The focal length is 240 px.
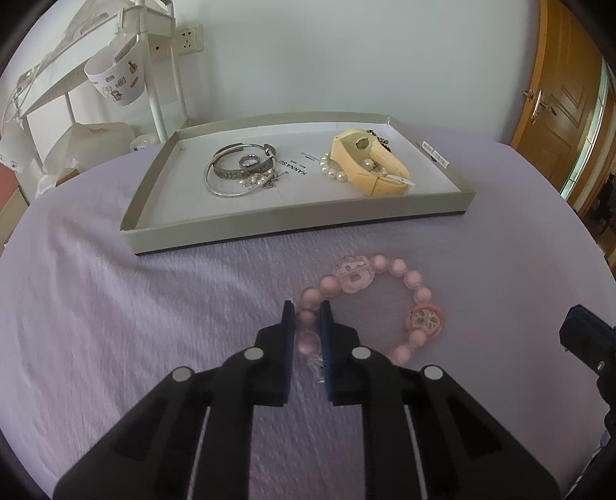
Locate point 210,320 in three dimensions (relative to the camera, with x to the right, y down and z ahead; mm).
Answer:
(-55, 40, 123)

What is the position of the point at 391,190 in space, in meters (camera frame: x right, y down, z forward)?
(0.069, -0.049, 0.180)

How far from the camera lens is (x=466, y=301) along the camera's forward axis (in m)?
0.133

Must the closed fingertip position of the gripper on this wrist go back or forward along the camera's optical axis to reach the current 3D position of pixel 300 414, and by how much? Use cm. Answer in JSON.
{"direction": "back", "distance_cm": 3.7}

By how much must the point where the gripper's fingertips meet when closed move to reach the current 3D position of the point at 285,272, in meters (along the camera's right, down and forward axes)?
(-0.013, -0.021, 0.015)

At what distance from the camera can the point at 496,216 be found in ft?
0.647

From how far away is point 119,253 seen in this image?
15.0 cm

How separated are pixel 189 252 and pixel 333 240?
0.339 feet

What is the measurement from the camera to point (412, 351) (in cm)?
11.3

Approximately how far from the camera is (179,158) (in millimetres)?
238

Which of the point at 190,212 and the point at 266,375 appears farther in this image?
the point at 190,212

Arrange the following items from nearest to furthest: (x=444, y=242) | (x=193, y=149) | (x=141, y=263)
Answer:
(x=141, y=263) < (x=444, y=242) < (x=193, y=149)

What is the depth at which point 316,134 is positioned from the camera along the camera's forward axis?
27.2 cm

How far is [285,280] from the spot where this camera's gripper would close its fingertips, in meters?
0.024

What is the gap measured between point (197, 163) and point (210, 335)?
19.4cm

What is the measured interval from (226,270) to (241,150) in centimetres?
16.0

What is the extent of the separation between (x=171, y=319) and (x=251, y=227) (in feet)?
0.258

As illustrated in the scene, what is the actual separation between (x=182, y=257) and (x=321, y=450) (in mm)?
147

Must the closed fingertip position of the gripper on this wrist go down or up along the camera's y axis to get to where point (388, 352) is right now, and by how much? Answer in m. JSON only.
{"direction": "down", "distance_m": 0.020}

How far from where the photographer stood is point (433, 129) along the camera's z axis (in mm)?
348

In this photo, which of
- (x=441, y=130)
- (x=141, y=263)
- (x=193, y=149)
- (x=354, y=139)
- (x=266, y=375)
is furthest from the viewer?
(x=441, y=130)

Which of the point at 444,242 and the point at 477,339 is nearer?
the point at 477,339

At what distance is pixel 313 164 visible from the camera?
0.229m

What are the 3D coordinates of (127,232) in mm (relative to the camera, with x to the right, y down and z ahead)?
(-125, -13, 129)

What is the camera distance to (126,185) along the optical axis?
0.214 meters

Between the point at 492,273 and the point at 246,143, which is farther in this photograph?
the point at 246,143

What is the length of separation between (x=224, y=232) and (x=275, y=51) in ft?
1.977
